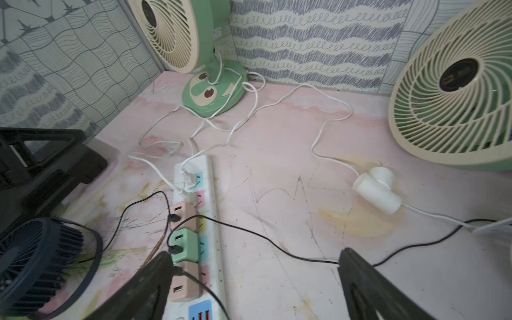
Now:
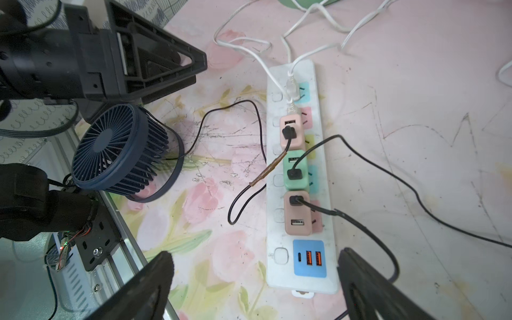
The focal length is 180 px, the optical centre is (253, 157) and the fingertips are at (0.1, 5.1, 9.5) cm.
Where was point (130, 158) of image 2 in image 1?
[34, 272]
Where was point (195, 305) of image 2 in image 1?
out of view
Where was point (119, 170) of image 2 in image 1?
[18, 288]
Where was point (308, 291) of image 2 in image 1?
out of view
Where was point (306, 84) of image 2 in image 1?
[201, 173]
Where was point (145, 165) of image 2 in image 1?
[52, 274]
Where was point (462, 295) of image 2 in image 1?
[309, 309]
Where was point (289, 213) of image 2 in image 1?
[173, 283]
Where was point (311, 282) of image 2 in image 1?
out of view
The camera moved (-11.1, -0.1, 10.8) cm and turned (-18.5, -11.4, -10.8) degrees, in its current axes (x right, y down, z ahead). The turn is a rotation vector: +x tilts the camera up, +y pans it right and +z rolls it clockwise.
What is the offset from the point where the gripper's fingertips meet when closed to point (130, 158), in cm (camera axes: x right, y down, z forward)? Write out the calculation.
Match in image 1: (34, 272)
Lens distortion: small, but non-square pixels can throw off triangulation
Estimated depth: about 24.4 cm
Right of the camera = (x - centre x) * depth / focal length = (130 - 253) * 24.4 / 180 = -16.7 cm
Down from the camera = (y - centre y) * depth / focal length = (158 - 157) * 24.4 / 180 = 0.1 cm
From the fingertips = (right, down, depth) - fingertips = (-16.7, 0.1, 24.4) - (0.1, 5.1, 9.5) = (-16.8, -5.0, 14.9) cm
Is that point where the fingertips would close? no
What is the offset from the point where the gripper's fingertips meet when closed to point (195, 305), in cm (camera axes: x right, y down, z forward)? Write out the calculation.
Match in image 1: out of view, so can't triangulate
Estimated depth: about 24.7 cm
Right of the camera: about -8.0 cm
Down from the camera: about 18.9 cm
From the fingertips = (right, down, depth) - fingertips = (-8.0, 18.9, 24.7) - (0.1, 5.1, 9.5) = (-8.1, 13.8, 15.2) cm
Is that point where the fingertips would close? no
